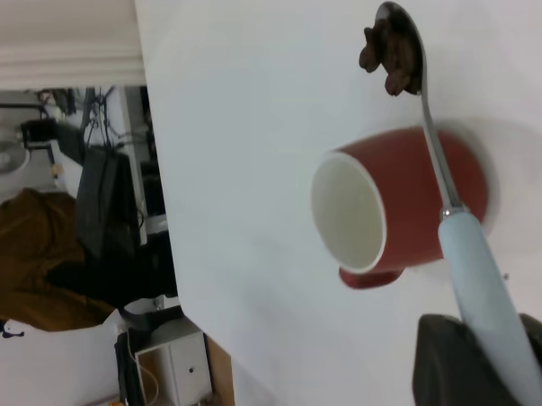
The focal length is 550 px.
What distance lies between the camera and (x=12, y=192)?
3100mm

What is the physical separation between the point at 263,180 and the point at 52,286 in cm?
210.0

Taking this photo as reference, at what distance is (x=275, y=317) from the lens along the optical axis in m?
0.665

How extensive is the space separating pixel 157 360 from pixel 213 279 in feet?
9.032

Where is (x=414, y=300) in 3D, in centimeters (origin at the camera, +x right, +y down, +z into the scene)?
(11.5, 7.8, 44.0)

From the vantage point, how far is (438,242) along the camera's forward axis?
1.119 ft

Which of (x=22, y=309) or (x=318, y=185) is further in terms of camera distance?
(x=22, y=309)

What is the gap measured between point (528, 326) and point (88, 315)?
2.550m

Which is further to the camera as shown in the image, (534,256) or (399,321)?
(399,321)

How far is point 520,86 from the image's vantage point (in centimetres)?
32.5

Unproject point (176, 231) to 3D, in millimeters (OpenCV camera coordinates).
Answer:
(-160, 48, 926)

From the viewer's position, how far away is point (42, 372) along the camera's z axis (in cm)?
344.3

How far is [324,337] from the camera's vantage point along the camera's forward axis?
573 millimetres

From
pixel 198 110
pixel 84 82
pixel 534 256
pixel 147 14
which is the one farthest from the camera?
pixel 84 82

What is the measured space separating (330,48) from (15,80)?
2.018ft

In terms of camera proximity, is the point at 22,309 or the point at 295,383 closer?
the point at 295,383

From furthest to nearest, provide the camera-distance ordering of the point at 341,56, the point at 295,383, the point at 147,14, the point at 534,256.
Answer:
the point at 147,14 > the point at 295,383 > the point at 341,56 > the point at 534,256

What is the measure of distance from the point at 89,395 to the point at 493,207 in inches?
147.14

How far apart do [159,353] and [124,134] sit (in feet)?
7.400

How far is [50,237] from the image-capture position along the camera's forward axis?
244.9 cm

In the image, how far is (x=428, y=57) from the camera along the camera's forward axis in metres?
0.382

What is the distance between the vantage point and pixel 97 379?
3.617m

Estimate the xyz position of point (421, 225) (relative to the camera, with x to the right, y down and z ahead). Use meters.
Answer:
(0.088, 0.013, 0.323)
